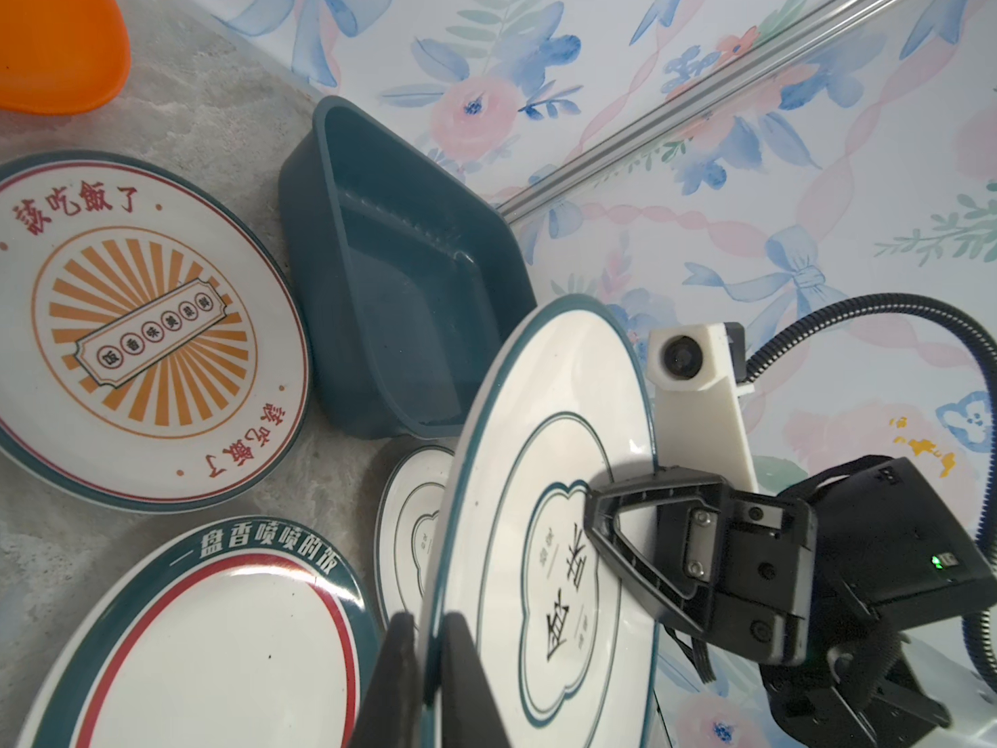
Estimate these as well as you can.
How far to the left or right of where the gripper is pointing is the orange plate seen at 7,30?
About 21.5 centimeters left.
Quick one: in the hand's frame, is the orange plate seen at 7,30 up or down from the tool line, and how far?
Move 12.9 centimeters up.
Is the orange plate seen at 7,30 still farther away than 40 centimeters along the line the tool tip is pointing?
no
